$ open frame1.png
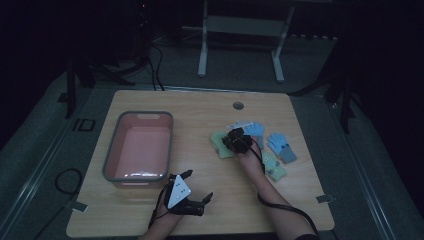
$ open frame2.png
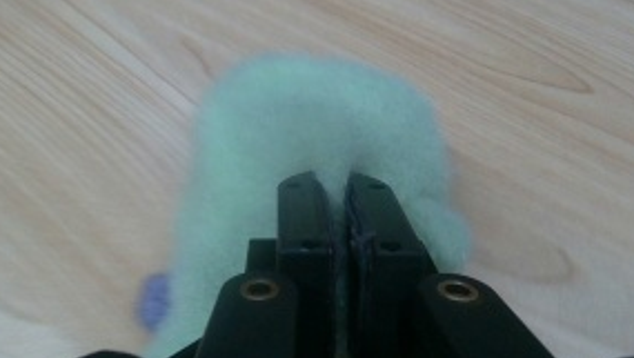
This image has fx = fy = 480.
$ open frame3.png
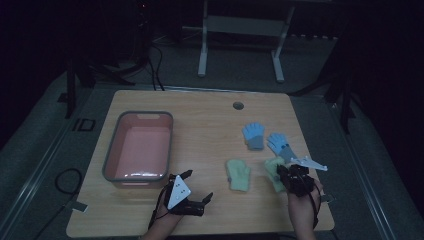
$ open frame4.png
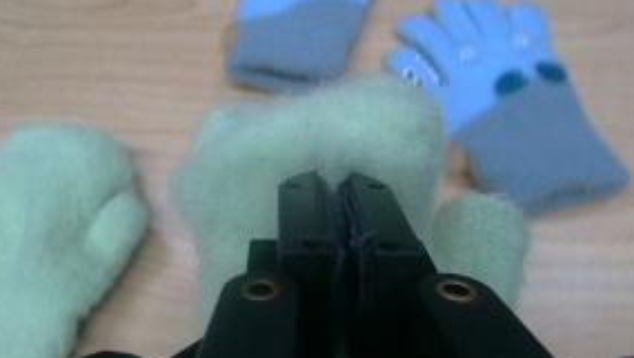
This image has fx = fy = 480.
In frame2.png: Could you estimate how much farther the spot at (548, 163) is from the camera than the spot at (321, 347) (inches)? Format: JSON {"result_in": 2.9}
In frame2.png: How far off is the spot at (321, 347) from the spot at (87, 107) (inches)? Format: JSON {"result_in": 4.5}
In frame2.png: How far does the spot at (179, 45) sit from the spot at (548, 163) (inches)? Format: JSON {"result_in": 4.9}
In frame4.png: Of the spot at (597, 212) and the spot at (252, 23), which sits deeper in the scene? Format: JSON {"result": "spot at (252, 23)"}
